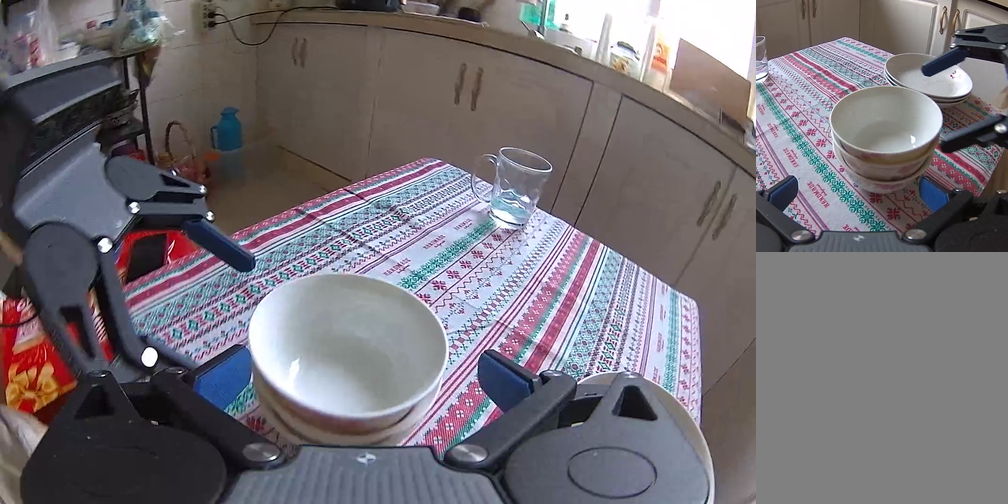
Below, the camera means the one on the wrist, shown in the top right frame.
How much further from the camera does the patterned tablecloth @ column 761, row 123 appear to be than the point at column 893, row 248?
0.237 m.

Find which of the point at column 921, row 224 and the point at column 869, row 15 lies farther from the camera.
The point at column 869, row 15.

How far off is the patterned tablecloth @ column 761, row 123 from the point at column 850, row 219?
0.223 m.

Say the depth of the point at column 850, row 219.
0.192 m.

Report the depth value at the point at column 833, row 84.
0.393 m.

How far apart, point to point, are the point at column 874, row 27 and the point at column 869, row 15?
0.098 m.

